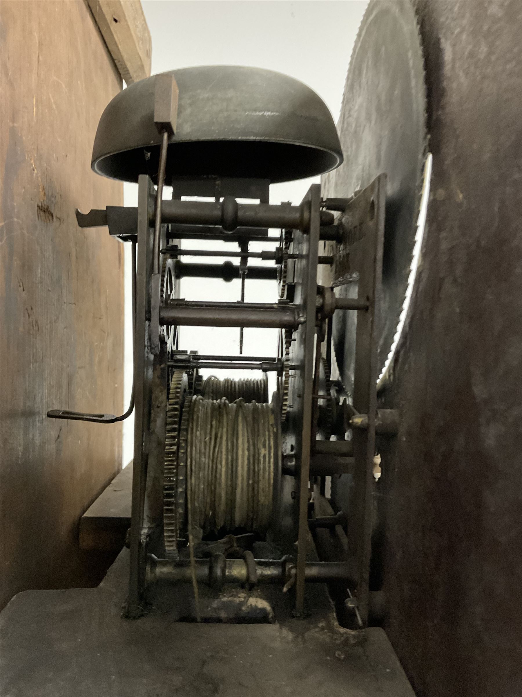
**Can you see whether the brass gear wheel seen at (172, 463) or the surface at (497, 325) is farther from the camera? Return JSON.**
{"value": "brass gear wheel seen at (172, 463)"}

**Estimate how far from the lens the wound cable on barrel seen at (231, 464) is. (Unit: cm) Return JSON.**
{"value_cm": 29}

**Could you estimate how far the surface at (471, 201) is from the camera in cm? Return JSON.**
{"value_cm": 22}

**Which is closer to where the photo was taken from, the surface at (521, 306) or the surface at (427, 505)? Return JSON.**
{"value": "surface at (521, 306)"}

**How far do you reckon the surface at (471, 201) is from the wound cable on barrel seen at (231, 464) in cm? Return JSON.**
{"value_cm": 13}

